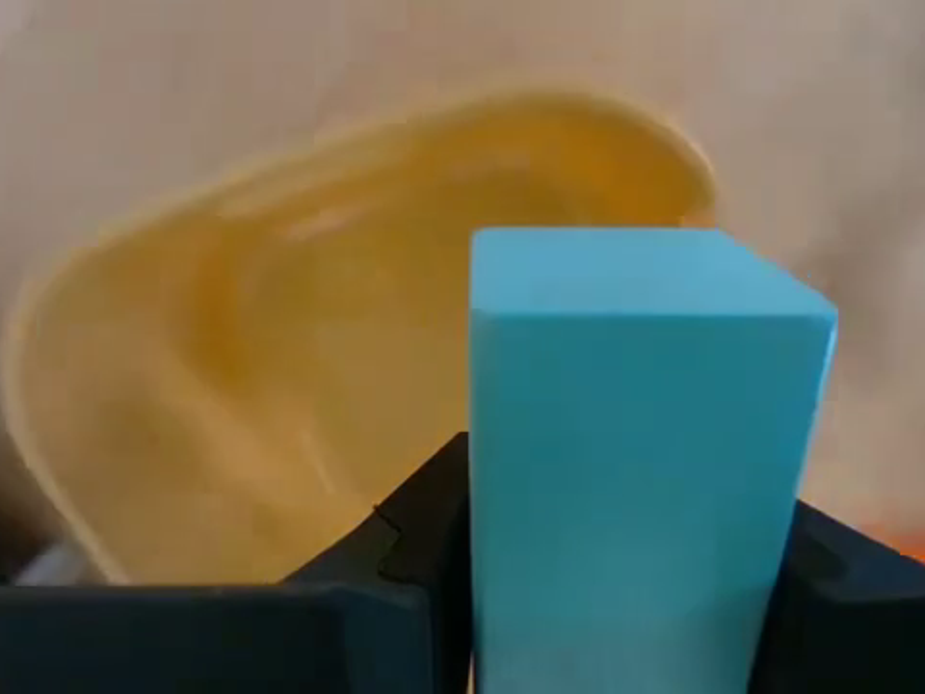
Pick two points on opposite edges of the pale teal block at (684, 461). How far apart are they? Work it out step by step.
Actual size ≈ 3.3 cm
Edge pixels: (473, 461), (802, 461)
Apparent size = 802 - 473 = 329 px
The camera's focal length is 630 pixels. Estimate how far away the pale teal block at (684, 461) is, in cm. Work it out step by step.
Distance = focal length * actual size / apparent size = 630 * 3.3 / 329 = 6.3 cm
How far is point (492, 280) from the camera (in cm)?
6.6
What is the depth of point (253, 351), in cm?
15.5
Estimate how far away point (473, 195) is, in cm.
14.7
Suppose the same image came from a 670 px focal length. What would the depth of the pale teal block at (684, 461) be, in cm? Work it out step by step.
Distance = focal length * actual size / apparent size = 670 * 3.3 / 329 = 6.7 cm
